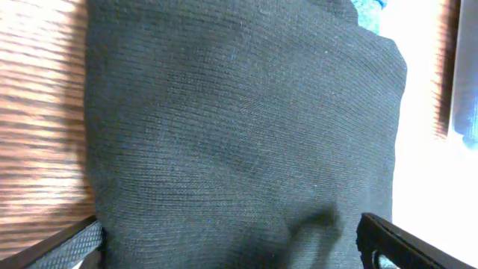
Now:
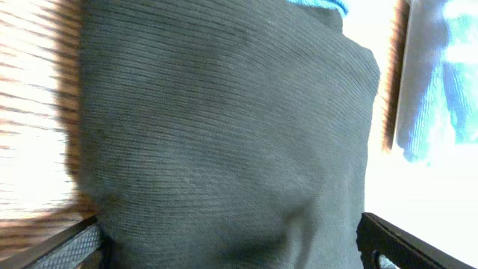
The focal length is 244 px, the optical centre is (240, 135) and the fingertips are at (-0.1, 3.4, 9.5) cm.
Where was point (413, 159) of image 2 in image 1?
[474, 145]
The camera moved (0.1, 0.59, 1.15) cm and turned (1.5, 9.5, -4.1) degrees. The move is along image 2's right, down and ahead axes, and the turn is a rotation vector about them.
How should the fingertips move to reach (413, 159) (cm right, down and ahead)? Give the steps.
Match in image 1: (474, 145)
Lens distortion: small
Without the rotation = (474, 145) rotated by (-1.5, -9.5, 4.1) degrees = (406, 163)
Shift in x = 406 - 413 = -7 px, too small to triangulate
Depth by eye: about 25.3 cm
Right of the camera: about 18.3 cm
Down from the camera: about 2.5 cm
Offset = (right, down, depth) - fingertips = (18.3, 2.5, 25.3) - (-0.1, 3.4, 9.5) = (18.4, -0.9, 15.8) cm
If I closed now, would that point be between the fingertips? no
